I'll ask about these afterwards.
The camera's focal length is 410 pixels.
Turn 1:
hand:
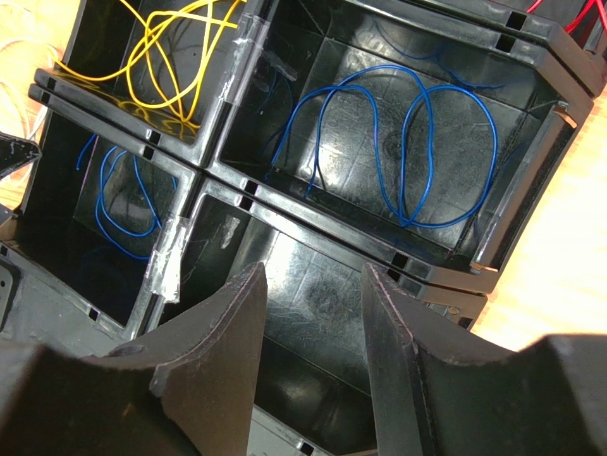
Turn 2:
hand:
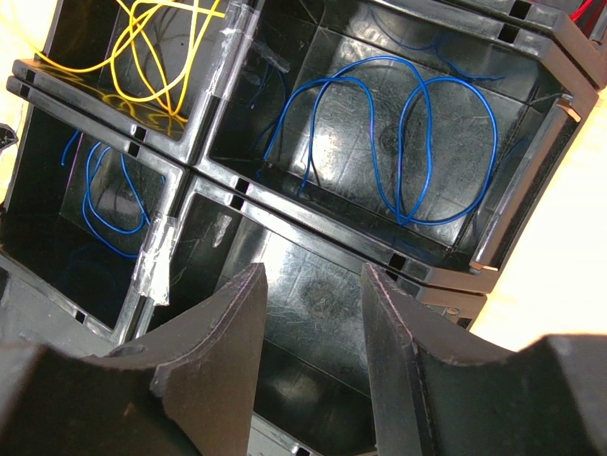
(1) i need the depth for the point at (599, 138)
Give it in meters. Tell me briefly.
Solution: That's 0.231 metres.
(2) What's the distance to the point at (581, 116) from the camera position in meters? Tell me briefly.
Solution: I'd say 0.203 metres.
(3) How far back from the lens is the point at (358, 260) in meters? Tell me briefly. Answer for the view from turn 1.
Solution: Somewhere near 0.211 metres.
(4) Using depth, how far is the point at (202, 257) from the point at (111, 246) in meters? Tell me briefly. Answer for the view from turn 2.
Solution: Around 0.113 metres.
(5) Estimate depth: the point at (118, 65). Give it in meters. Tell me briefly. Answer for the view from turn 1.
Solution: About 0.332 metres.
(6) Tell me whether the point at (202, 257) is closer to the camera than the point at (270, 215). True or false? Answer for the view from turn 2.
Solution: false
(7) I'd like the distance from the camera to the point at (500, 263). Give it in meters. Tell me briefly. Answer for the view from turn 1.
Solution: Approximately 0.230 metres.
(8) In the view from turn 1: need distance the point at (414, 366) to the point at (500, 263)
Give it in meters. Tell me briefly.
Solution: Straight line: 0.190 metres.
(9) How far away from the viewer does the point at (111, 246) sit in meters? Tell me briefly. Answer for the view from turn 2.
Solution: Depth: 0.338 metres.
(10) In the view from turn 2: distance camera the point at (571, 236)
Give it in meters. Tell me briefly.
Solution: I'd say 0.242 metres.
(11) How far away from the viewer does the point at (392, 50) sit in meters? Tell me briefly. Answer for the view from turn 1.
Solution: Estimated at 0.250 metres.
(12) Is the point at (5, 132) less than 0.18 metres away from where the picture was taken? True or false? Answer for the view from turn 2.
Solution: false
